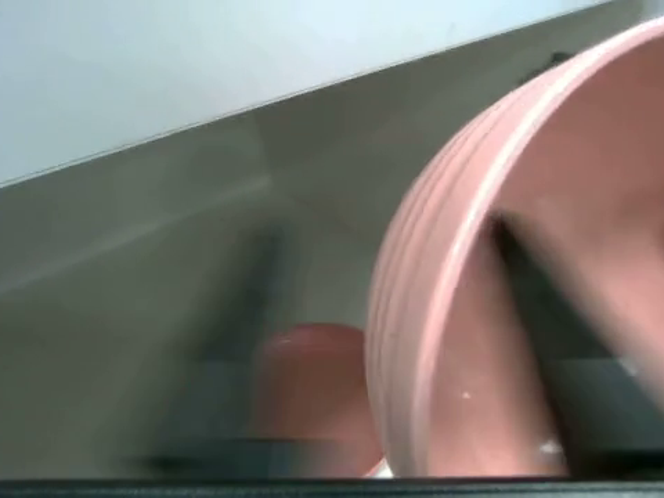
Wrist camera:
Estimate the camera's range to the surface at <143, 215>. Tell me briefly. From the lens, the surface at <143, 215> is about 667 millimetres away.
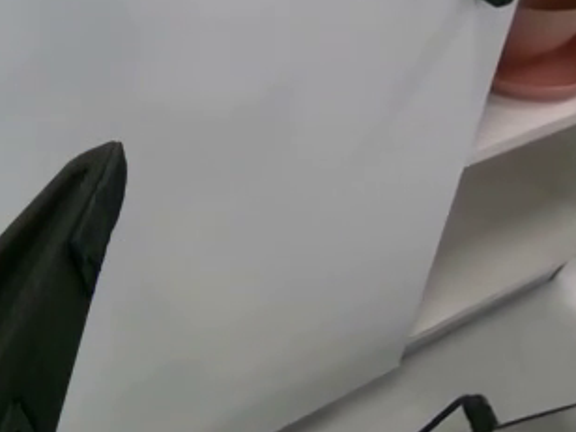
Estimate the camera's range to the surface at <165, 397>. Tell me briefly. From the lens, the surface at <165, 397> is about 460 millimetres away.
